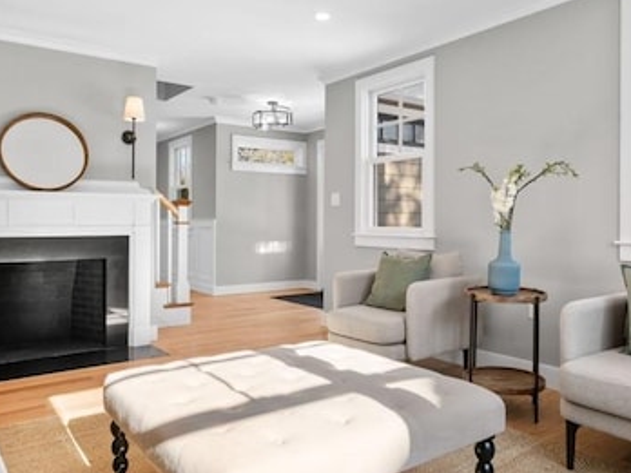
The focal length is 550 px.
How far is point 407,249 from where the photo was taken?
14.8 ft

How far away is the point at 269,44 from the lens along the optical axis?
4364mm

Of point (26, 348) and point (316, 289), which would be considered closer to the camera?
point (26, 348)

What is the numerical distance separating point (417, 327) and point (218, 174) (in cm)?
481

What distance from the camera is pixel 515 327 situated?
362 centimetres

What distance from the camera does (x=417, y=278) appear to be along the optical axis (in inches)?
143

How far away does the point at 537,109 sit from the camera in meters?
3.44

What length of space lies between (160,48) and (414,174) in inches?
92.3

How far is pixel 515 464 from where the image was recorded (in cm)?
231

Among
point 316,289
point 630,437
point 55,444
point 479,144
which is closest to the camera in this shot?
point 630,437

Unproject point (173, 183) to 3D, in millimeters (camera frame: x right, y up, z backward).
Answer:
(-2273, 852, -8812)

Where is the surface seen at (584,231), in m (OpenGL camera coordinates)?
(1.60, 0.03, -3.20)

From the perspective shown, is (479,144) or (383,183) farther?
(383,183)

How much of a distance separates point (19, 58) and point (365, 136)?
2831 millimetres

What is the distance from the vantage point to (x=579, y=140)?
3211 millimetres

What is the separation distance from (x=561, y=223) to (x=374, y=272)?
4.28ft

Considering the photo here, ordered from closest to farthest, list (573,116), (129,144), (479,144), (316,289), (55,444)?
(55,444)
(573,116)
(479,144)
(129,144)
(316,289)

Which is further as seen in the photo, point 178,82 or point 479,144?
point 178,82

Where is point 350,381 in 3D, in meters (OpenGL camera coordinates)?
(0.13, -0.52, -1.99)

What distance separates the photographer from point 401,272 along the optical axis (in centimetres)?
365

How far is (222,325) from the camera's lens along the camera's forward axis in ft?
17.4

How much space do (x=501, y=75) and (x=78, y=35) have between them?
3.12 m

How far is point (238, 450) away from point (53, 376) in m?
2.74
